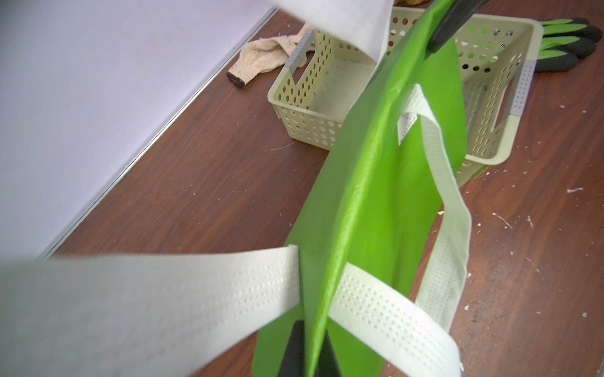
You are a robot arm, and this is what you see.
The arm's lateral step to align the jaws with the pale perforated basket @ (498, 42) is 271 millimetres to the right.
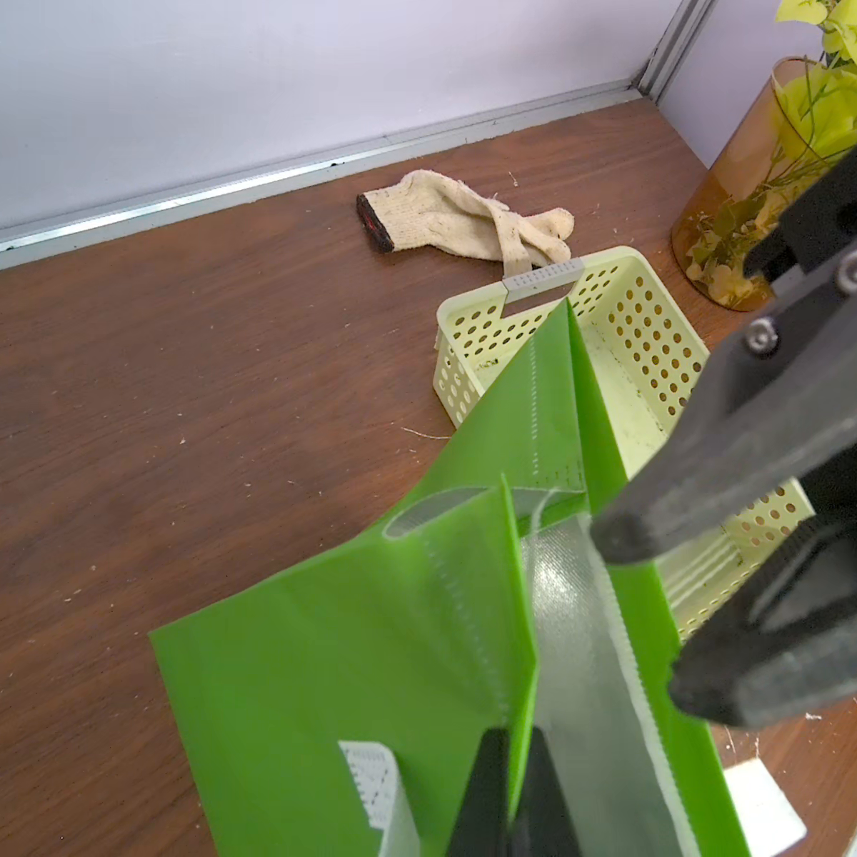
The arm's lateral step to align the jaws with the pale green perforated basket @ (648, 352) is 144 millimetres to the right.
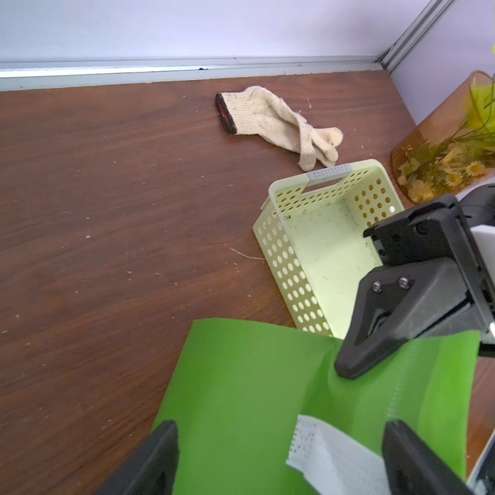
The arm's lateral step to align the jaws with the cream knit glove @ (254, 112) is 36 millimetres to the left.
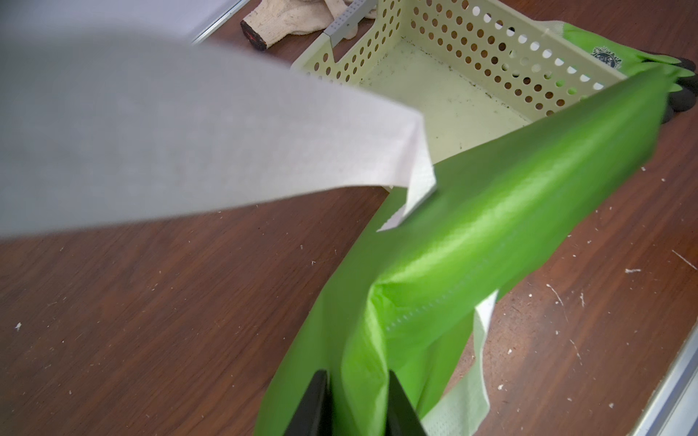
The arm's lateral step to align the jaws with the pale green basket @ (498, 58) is 180 millimetres to the right.
